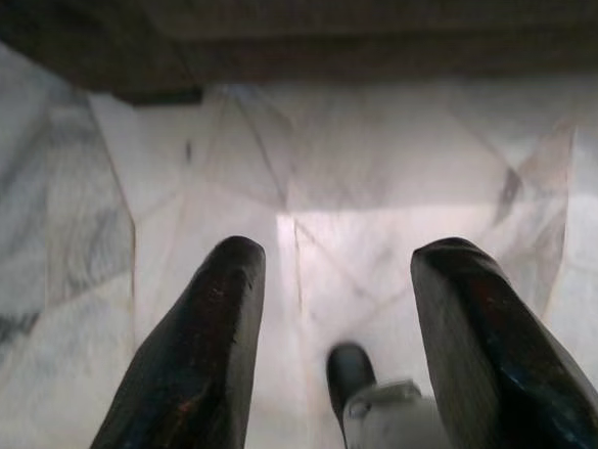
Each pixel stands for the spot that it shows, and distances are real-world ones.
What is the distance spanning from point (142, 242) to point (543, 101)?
72.8 centimetres

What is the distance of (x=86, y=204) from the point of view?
26.86 inches

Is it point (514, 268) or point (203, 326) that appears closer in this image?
point (203, 326)

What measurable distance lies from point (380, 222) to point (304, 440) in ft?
1.14

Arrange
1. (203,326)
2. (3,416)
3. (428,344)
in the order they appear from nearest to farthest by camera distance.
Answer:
(203,326), (428,344), (3,416)

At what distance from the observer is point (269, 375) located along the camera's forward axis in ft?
2.03

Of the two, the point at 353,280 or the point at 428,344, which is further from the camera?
the point at 353,280

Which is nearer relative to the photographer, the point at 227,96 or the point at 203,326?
the point at 203,326

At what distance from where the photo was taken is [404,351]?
618mm

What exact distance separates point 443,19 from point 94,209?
573 millimetres

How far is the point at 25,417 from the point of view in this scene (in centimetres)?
62.5

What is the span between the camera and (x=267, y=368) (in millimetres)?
621

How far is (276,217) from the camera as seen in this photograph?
2.193ft

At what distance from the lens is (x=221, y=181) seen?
2.241 feet

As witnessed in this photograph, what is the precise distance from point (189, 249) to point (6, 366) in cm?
32.4

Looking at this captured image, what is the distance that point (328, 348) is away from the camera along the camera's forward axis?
62.3cm

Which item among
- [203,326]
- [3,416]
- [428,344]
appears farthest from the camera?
[3,416]

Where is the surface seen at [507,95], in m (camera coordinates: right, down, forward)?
(0.374, -0.231, 0.736)

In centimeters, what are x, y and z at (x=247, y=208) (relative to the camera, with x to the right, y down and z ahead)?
(-8.2, -2.6, 67.3)

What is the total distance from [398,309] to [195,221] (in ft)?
1.14

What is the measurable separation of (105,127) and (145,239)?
0.698 ft

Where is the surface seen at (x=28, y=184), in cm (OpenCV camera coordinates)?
(-44.8, -6.6, 69.7)

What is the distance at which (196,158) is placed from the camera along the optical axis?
693 mm
